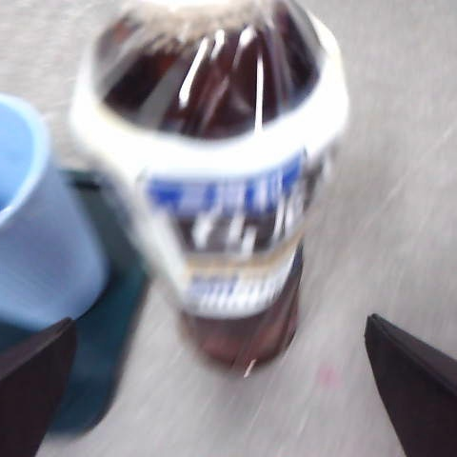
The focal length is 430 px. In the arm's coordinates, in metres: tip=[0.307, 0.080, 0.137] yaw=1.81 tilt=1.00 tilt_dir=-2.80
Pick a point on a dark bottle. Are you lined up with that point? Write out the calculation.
Dark bottle: pixel (223, 182)
Where the gripper would land if lowered vertically: (255, 417)
Gap right in the picture ≈ 0.008 m (measured parallel to the ground, though from here the point appears left of the landing spot)
Gap up in the picture ≈ 0.006 m
Picture right, in the arm's axes = (cos(yaw), sin(yaw)) = (cos(1.81), sin(1.81)) = (-0.237, 0.972)
Picture up, in the arm's axes = (-sin(yaw), cos(yaw)) = (-0.972, -0.237)
Move = gap right * picture right + gap up * picture up = 0.008 * (-0.237, 0.972) + 0.006 * (-0.972, -0.237) = (-0.008, 0.006) m
Goal = tip + move = (0.307, 0.080) + (-0.008, 0.006) = (0.299, 0.086) m
Distance to move = sqrt((-0.008)^2 + 0.006^2) = 0.010 m
Lined up (within 0.02 m)? 0.010 < 0.02, so yes
